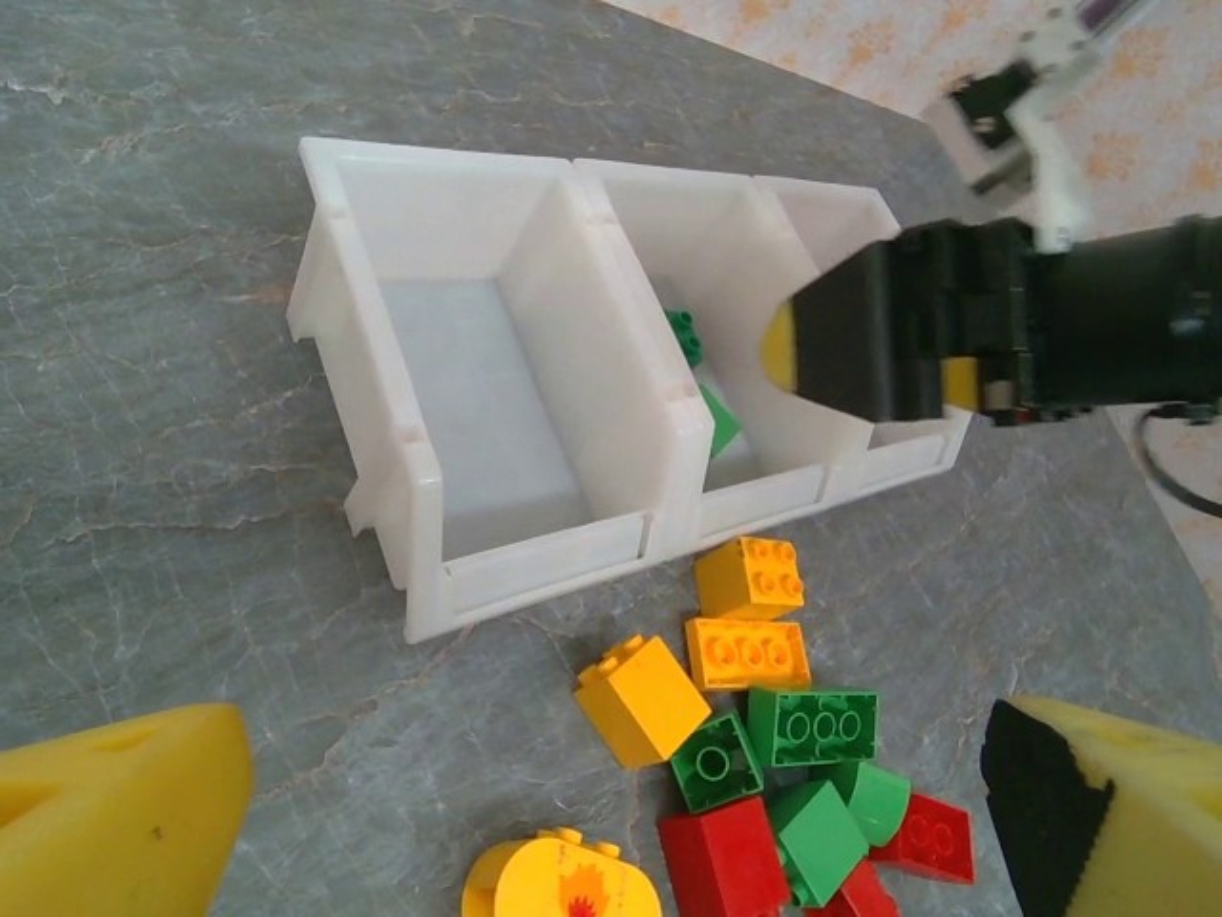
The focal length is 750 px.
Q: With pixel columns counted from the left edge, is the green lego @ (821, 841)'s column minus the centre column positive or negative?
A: positive
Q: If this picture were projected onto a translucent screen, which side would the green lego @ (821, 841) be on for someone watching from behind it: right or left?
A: left
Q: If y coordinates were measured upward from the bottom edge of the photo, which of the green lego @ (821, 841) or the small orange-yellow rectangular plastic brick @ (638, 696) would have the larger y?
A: the small orange-yellow rectangular plastic brick
